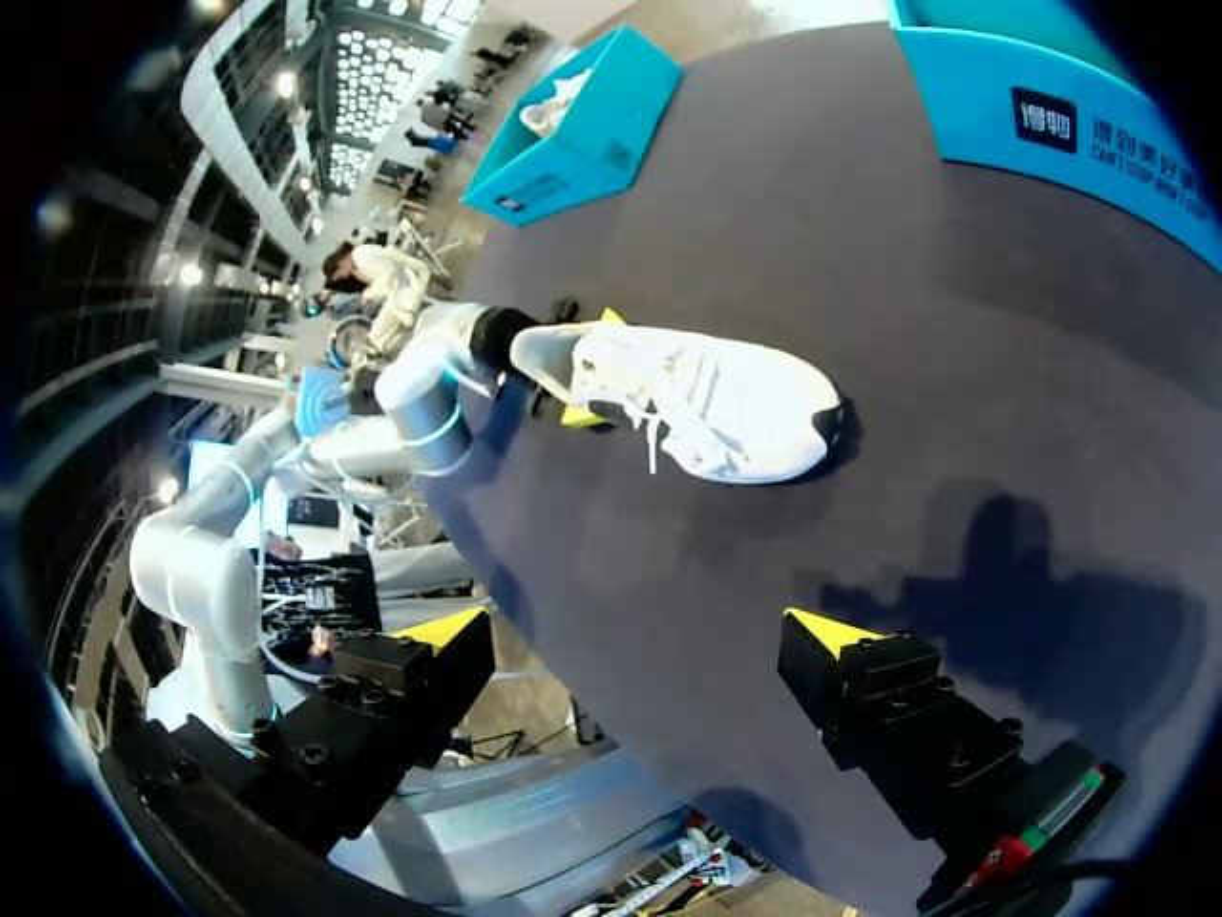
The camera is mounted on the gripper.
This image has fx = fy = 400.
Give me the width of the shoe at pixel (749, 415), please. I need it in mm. roughly 92 mm
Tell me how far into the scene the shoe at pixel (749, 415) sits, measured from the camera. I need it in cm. roughly 24.9 cm
